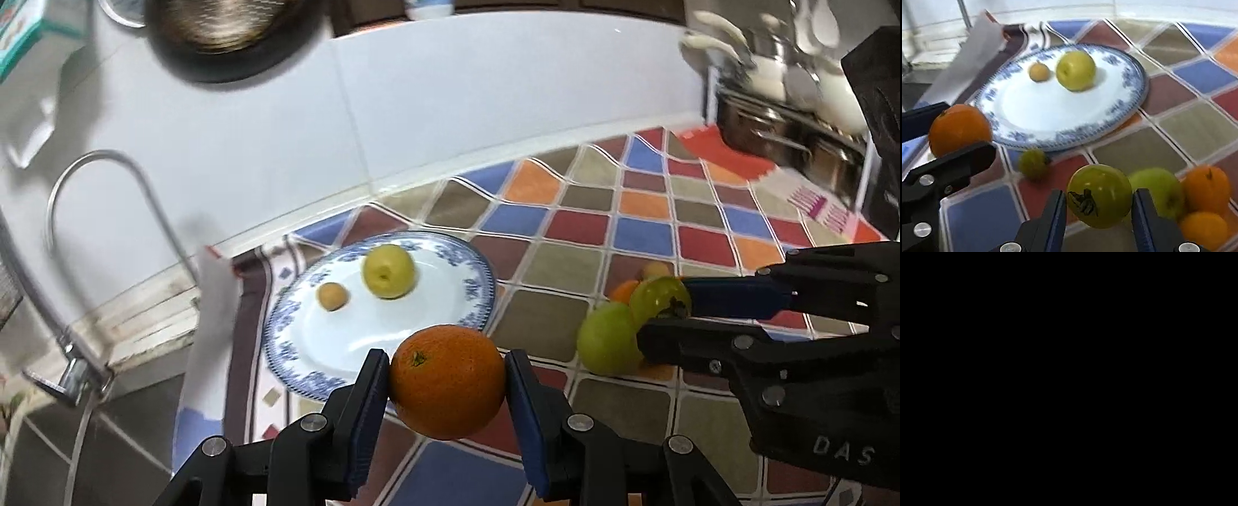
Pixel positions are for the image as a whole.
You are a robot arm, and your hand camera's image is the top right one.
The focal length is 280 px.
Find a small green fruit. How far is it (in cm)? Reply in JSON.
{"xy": [1035, 164], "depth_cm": 24.0}
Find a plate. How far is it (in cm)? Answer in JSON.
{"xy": [1126, 99], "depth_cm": 31.1}
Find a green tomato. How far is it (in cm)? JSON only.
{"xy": [1100, 194], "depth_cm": 11.8}
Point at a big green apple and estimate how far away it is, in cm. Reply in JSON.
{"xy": [1163, 192], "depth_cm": 17.7}
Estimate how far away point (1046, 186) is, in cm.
24.6
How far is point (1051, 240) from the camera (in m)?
0.081
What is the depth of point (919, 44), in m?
0.574
